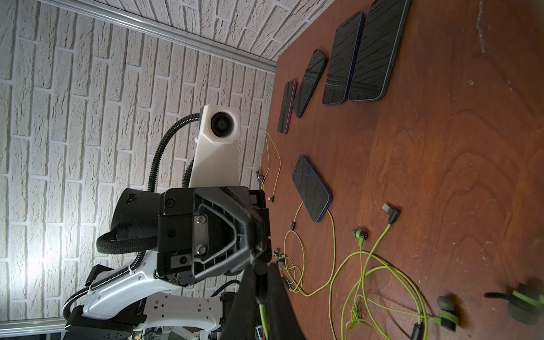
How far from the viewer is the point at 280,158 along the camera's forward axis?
0.595 m

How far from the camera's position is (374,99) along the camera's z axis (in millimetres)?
282

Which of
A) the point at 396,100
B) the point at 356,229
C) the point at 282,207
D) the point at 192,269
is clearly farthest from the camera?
the point at 282,207

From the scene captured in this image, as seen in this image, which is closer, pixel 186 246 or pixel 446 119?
pixel 186 246

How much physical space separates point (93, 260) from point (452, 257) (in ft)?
3.227

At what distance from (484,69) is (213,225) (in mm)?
277

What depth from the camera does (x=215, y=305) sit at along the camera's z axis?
530 millimetres

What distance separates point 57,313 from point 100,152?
570 millimetres

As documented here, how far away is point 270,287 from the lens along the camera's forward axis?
3.00 inches

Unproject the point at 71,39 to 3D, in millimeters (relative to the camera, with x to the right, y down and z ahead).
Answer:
(-608, -379, 606)

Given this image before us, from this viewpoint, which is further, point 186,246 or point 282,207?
point 282,207

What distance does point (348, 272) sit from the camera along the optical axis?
0.974ft

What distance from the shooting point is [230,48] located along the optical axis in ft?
2.389

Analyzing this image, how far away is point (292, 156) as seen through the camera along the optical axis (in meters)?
0.524

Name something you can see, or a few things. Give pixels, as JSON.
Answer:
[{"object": "yellow-green earphone cord", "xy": [262, 315]}]

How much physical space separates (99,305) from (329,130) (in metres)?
0.506

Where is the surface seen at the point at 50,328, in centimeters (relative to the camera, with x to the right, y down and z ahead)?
(-74.6, 53.3, 67.2)

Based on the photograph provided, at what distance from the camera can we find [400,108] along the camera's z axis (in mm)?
247
